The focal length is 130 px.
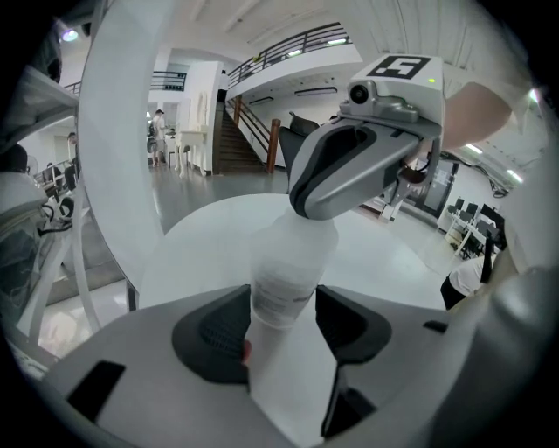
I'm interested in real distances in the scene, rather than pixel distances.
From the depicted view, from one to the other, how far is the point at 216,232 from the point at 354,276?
24.3cm

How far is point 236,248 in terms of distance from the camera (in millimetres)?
198

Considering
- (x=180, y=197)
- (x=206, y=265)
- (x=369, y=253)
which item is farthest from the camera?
(x=180, y=197)

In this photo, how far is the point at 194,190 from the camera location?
1.61m

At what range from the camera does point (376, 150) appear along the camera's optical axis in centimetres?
7.2

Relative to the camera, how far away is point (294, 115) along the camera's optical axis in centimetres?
83.8

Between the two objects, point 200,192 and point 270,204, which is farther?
point 200,192

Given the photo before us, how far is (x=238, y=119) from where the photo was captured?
331.4cm

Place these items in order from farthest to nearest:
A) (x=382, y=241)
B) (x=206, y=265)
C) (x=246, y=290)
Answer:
(x=382, y=241) → (x=206, y=265) → (x=246, y=290)

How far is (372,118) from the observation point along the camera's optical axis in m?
0.08

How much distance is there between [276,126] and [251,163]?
1070mm

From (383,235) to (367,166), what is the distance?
332 millimetres

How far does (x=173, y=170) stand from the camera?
2327mm

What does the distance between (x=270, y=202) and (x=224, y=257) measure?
8.89 inches

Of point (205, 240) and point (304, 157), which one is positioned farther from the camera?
point (205, 240)

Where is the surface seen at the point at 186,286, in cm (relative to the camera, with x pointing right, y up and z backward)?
(-11.0, -7.3, -12.5)

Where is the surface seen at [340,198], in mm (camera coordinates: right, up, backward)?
(38, 16, -81)

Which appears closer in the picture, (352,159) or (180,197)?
(352,159)

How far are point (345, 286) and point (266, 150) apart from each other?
364.8 cm

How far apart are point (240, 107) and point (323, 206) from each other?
482.8 cm

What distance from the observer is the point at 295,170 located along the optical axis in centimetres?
9.5

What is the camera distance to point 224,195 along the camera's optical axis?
1.61 metres

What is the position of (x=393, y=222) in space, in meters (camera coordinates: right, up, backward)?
(2.417, 0.016, -2.331)
